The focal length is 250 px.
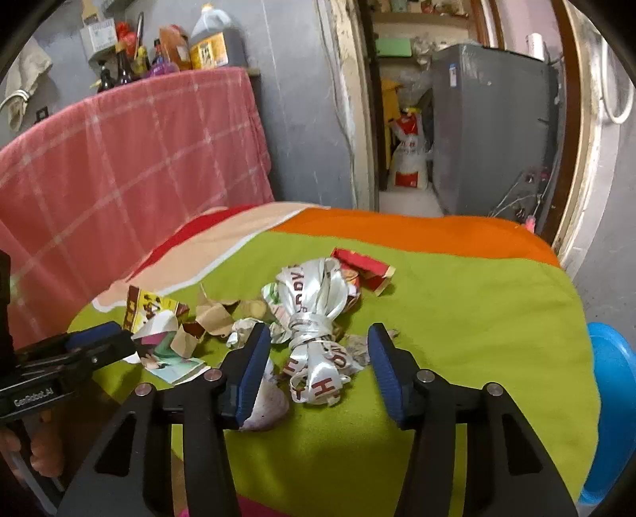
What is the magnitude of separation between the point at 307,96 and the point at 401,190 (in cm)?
104.5

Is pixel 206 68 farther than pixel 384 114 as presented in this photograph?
No

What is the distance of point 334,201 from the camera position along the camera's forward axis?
2.199 ft

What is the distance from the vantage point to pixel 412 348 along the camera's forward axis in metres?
0.137

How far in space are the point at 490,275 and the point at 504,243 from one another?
0.052 metres

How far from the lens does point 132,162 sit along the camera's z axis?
23.7 centimetres

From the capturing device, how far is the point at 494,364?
0.352 feet

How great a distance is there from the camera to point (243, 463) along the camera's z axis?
9.4 centimetres

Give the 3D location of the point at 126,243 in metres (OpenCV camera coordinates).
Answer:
(-0.254, -0.029, 0.255)

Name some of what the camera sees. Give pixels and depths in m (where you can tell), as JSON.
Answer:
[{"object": "colourful cloth", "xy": [477, 318], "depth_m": 0.137}, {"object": "blue bin", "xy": [608, 378]}, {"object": "pale purple onion peel", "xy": [266, 402], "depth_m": 0.118}, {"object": "small red box", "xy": [362, 267], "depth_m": 0.168}]

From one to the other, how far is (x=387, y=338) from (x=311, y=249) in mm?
134

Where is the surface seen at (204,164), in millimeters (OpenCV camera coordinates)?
(-194, -177, 371)

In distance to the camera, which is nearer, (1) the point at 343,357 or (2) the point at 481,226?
(1) the point at 343,357

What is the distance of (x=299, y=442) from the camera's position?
0.104m

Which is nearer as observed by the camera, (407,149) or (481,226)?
(481,226)

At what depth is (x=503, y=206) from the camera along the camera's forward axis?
77.2cm

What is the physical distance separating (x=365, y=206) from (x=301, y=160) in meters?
0.218

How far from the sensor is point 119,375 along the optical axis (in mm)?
128
